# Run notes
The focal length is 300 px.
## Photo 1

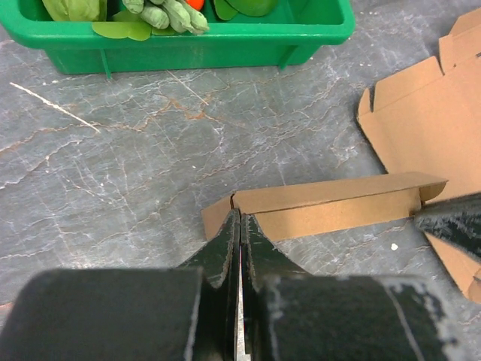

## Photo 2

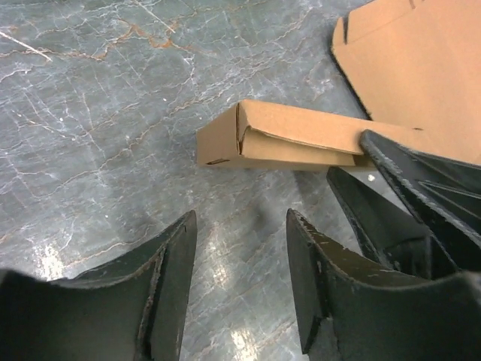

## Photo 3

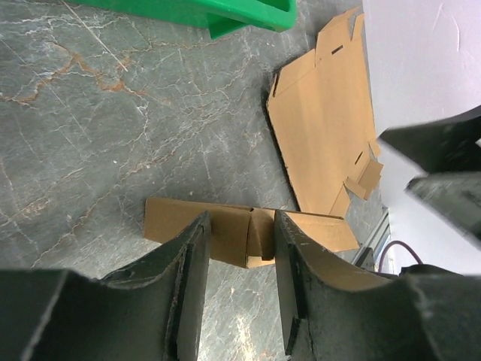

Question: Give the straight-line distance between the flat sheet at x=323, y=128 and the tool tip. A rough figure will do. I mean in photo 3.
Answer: 31cm

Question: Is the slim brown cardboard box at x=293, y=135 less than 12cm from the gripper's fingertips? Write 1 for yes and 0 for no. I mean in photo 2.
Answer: 1

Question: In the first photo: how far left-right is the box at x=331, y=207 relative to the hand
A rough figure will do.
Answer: 5cm to the right

